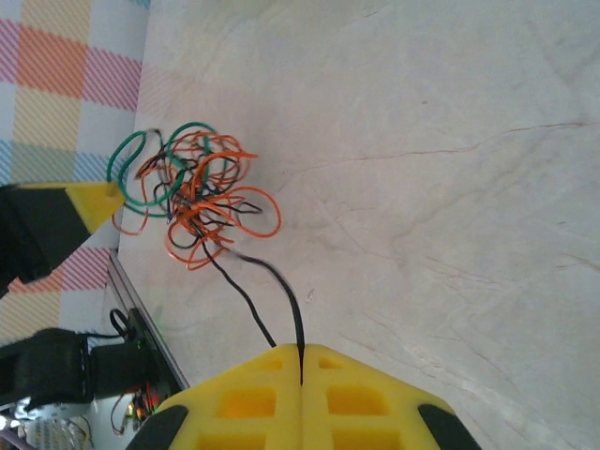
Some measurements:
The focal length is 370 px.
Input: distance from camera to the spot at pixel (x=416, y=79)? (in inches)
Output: 6.9 in.
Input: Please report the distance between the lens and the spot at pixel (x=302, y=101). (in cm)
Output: Approximately 24.7 cm.
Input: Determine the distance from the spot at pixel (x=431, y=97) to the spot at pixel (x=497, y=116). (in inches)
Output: Around 1.3 in.
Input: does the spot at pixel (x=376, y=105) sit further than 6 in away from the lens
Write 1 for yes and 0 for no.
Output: 1
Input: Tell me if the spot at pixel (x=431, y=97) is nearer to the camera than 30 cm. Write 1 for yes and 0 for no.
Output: 1
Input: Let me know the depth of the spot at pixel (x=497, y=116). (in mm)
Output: 145 mm.
